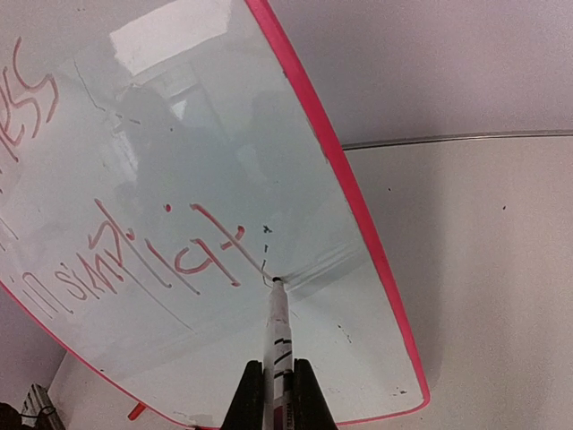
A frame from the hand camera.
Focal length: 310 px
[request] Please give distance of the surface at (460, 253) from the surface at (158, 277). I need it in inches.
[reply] 12.4
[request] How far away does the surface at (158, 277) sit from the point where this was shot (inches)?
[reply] 6.1
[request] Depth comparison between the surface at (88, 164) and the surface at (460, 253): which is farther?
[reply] surface at (460, 253)
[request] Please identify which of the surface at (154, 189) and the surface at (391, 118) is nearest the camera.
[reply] surface at (154, 189)
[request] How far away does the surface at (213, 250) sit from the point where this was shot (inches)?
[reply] 5.5
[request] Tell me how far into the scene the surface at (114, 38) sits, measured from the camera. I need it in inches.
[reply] 3.5
